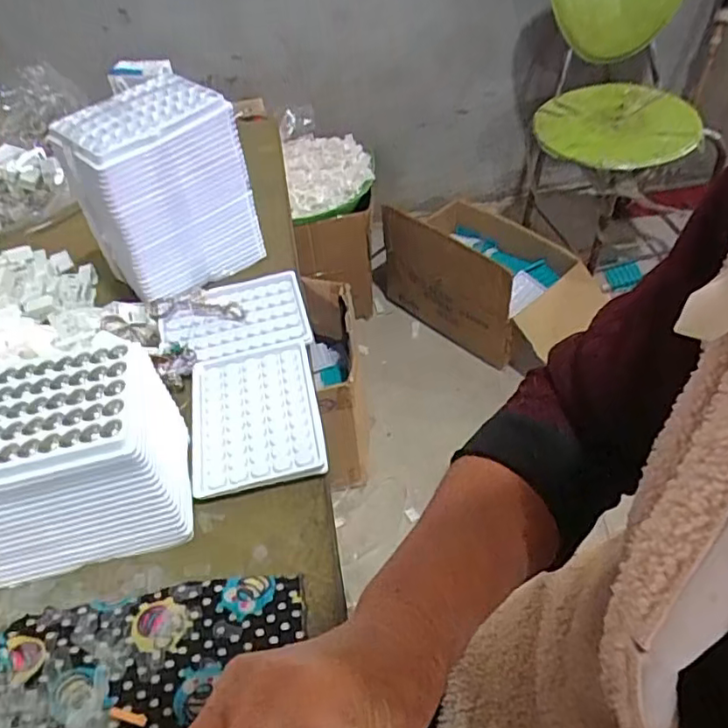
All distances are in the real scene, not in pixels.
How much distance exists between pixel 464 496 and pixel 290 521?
0.134 m

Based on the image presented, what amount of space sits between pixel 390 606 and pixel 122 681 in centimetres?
17.8

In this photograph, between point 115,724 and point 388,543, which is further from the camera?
point 388,543

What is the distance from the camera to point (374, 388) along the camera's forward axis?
141.0 cm

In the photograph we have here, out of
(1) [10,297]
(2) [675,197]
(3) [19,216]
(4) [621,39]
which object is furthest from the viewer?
(2) [675,197]

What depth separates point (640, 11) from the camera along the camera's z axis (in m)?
1.294

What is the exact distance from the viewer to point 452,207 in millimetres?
1503

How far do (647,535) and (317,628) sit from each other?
0.205 meters

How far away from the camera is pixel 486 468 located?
341mm

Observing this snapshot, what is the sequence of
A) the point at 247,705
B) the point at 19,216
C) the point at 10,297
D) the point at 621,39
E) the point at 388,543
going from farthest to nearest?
the point at 621,39 > the point at 388,543 > the point at 19,216 > the point at 10,297 > the point at 247,705

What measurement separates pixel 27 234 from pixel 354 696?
0.639 metres

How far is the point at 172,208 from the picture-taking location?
0.519 metres

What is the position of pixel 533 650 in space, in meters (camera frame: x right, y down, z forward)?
(0.129, 0.218, 0.455)

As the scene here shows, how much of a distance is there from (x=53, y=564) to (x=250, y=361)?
0.662ft

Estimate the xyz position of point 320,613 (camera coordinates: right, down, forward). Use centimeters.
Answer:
(-2.6, 15.1, 36.1)

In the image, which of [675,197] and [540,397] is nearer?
[540,397]

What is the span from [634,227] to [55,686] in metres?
1.658

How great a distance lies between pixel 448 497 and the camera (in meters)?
0.338

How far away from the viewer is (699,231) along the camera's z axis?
0.271 meters

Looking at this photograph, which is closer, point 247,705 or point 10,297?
point 247,705

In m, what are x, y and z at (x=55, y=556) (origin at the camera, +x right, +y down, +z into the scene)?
(-0.198, 0.123, 0.384)

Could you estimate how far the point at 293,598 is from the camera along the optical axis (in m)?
0.364

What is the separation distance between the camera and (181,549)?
1.298 ft
